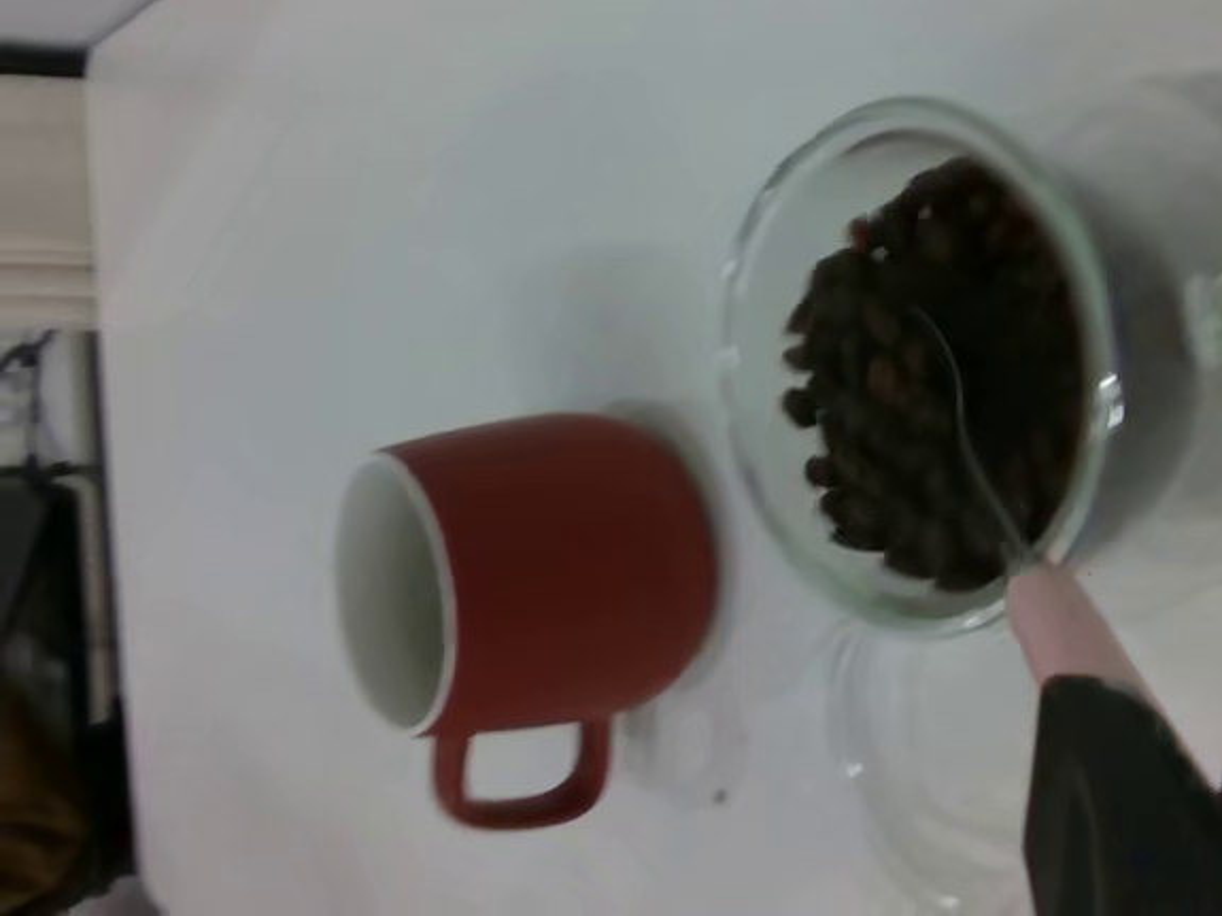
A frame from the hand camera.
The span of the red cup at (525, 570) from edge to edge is 11 centimetres.
